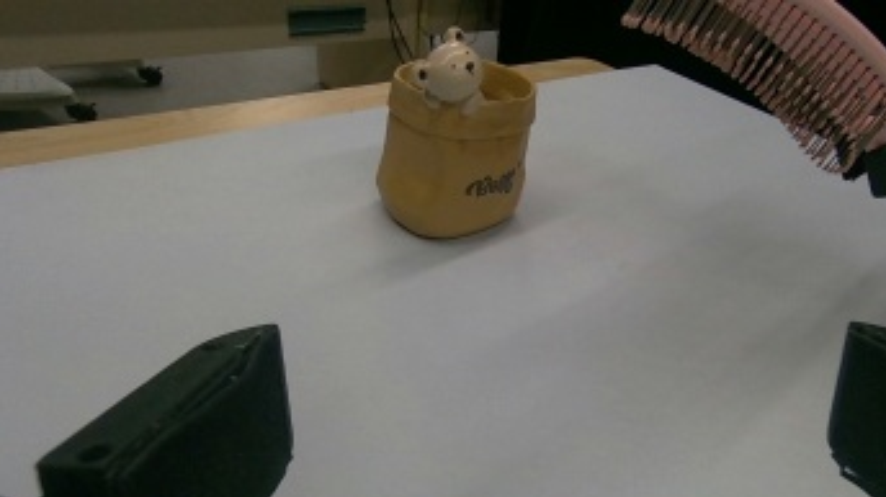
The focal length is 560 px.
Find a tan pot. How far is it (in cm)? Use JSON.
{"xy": [452, 168], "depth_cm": 28.5}
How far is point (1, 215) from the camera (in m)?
0.278
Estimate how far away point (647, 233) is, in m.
0.357
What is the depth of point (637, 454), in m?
0.221
